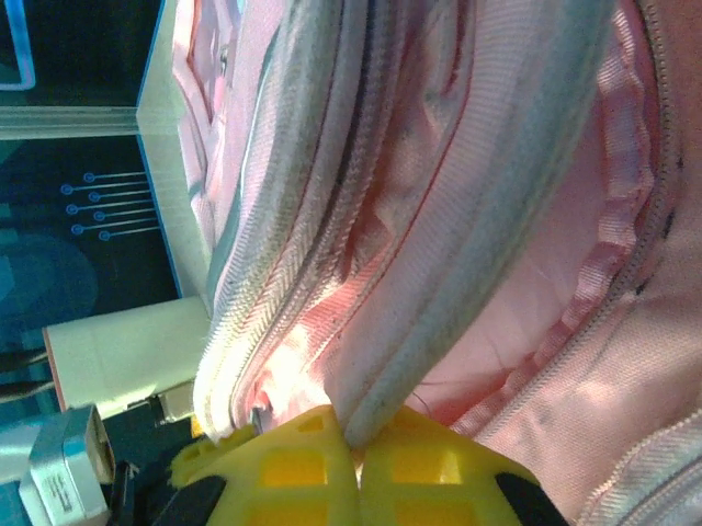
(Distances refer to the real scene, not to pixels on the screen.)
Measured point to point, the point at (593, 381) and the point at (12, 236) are 0.857 metres apart.
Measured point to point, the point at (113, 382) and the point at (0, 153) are 0.461 metres apart.
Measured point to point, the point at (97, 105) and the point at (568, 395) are 0.893 metres apart.
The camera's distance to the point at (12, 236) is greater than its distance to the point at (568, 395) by 0.571 metres.
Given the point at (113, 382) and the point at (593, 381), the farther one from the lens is the point at (113, 382).
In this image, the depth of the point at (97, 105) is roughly 0.769 metres.
